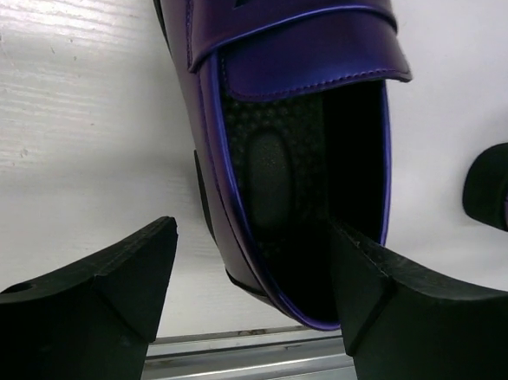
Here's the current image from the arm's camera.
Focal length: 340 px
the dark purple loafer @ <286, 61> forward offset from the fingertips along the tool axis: 3.4 centimeters
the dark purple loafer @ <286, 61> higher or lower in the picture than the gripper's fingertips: higher
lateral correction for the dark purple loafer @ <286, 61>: right
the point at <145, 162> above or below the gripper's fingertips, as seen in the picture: above
